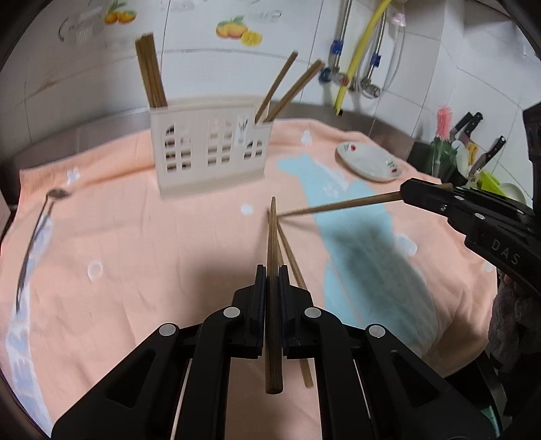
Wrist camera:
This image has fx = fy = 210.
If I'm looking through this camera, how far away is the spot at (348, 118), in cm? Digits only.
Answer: 53.4
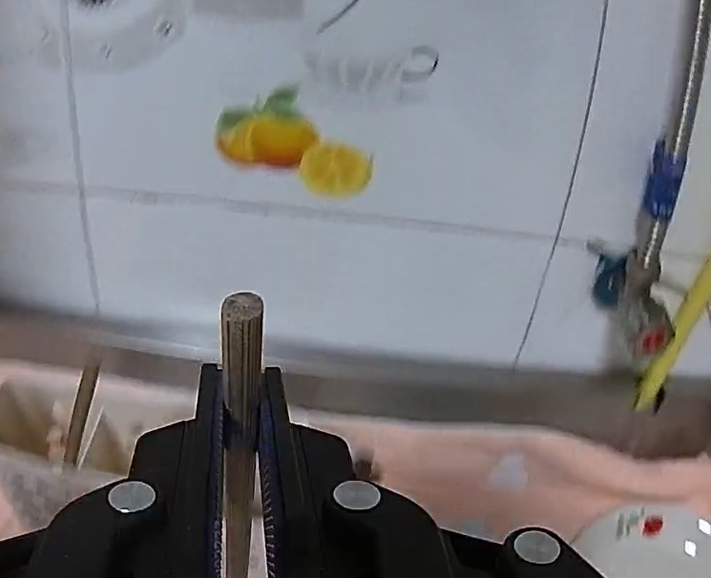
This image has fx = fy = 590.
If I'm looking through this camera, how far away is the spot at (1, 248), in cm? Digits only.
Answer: 40.4
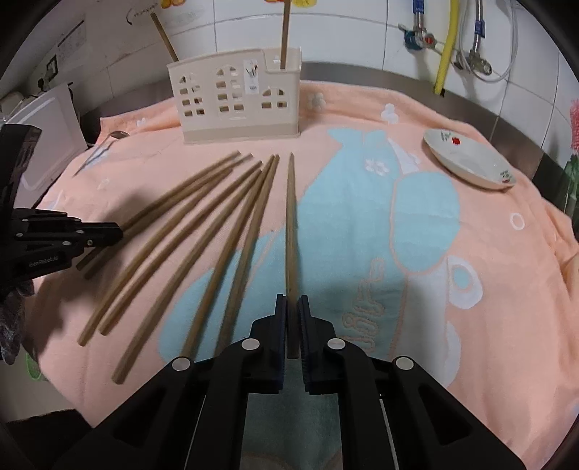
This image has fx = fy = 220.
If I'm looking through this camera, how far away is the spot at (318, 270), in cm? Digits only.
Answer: 15.6
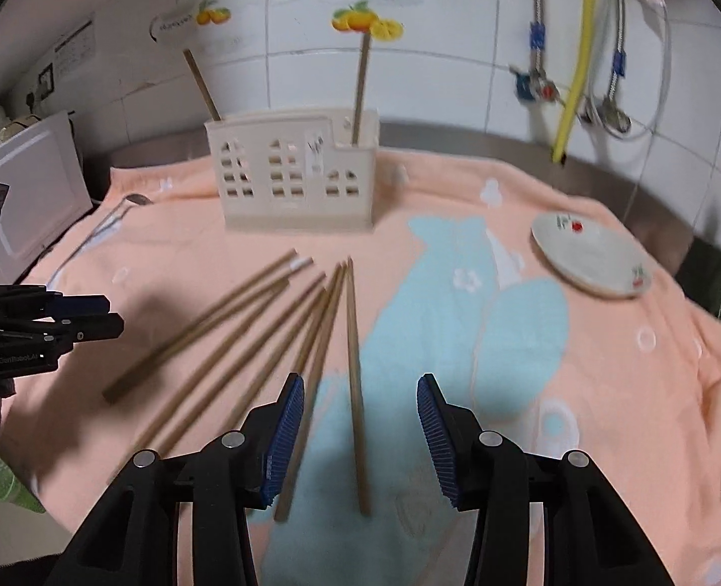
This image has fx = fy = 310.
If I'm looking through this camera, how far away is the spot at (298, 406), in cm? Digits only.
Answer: 10.8
